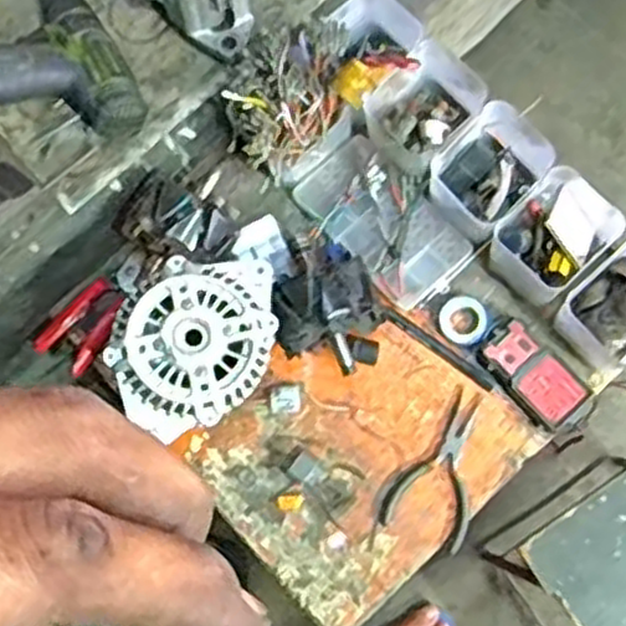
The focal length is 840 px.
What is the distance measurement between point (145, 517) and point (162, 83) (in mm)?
749

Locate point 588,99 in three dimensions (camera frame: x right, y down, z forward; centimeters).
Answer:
(48.9, -37.8, 145.1)

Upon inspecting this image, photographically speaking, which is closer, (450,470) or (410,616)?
(450,470)

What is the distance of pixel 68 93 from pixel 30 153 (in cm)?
9.2

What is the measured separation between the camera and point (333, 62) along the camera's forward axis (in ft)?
2.65

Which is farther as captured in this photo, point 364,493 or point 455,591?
point 455,591

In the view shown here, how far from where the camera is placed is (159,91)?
33.76 inches

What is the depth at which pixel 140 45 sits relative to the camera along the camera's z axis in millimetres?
860

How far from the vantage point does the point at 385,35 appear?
0.89 meters

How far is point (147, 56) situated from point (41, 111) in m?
0.12

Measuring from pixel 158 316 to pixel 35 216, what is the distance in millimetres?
185

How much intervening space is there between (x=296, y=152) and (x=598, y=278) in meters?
0.32

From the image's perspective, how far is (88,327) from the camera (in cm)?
89.2

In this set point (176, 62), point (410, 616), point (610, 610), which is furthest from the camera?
point (410, 616)

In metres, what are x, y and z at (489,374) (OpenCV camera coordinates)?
(0.177, 0.061, 0.830)

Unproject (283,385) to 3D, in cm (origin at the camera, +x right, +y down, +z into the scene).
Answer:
(-2.8, 7.2, 84.9)

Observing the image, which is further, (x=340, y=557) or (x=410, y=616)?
(x=410, y=616)

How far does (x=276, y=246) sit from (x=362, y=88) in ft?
0.68

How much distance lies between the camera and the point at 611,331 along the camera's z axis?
0.82m

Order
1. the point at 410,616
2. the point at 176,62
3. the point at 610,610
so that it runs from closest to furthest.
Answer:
the point at 610,610, the point at 176,62, the point at 410,616

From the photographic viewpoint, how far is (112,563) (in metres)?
0.15

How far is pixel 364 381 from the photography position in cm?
85.2

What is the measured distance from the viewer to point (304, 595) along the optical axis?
2.699ft
